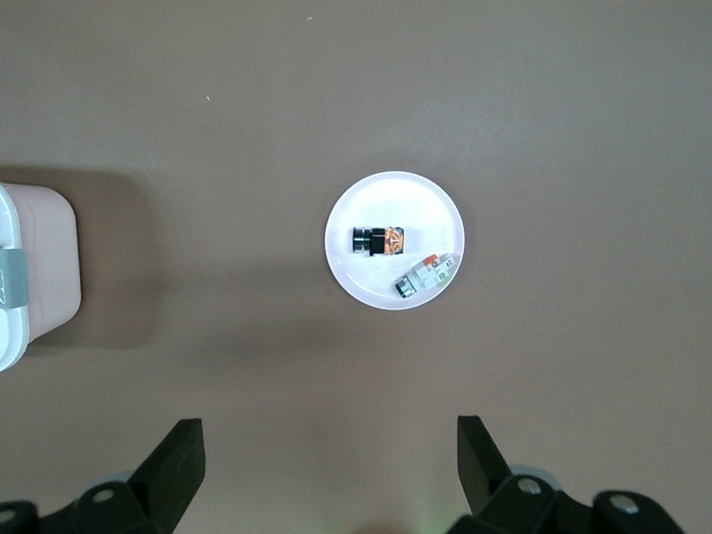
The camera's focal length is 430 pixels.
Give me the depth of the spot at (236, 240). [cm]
59.9cm
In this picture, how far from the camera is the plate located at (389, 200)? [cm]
57.6cm
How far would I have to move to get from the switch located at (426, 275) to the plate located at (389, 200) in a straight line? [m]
0.111m
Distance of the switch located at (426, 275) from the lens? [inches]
22.0in
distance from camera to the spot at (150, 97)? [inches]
22.4in
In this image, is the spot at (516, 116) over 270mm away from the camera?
Yes
